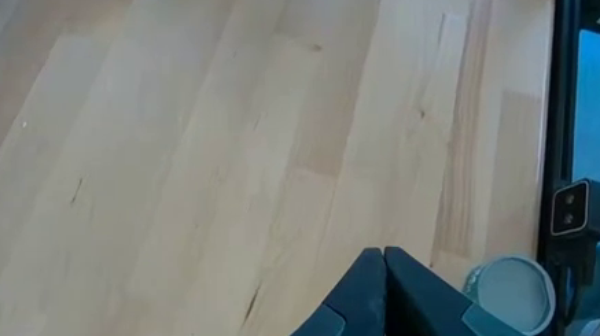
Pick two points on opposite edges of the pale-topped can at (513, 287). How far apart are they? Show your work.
True size ~ 6.7 cm
Endpoints: (479, 265), (553, 314)
Size in the image = sqrt((553 - 479)**2 + (314 - 265)**2) = 89 px
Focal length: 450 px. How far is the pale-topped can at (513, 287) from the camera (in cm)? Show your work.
Depth = focal length * true size / size in the image = 450 * 6.7 / 89 = 33.9 cm
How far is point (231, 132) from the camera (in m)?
0.399
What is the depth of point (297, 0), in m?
0.453
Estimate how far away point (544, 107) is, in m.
0.449
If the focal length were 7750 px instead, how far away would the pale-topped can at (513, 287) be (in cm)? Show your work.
Depth = focal length * true size / size in the image = 7750 * 6.7 / 89 = 583.4 cm
